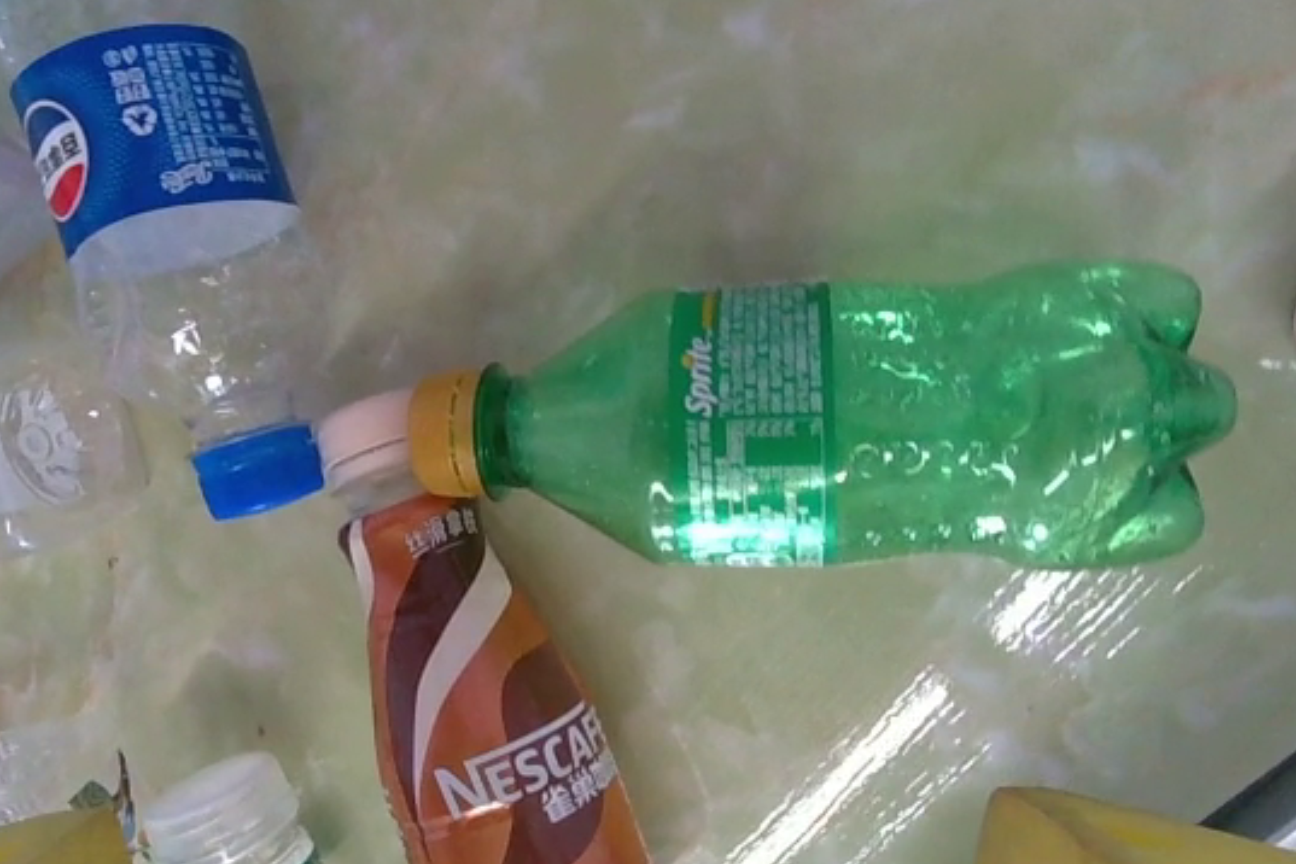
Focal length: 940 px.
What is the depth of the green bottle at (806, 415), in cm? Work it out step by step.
True size: about 16.3 cm
Edges: (411, 415), (1234, 415)
Size in the image = 1234 - 411 = 823 px
Depth = focal length * true size / size in the image = 940 * 16.3 / 823 = 18.6 cm
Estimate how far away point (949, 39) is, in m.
0.211
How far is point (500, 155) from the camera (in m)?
0.242
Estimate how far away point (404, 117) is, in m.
0.247
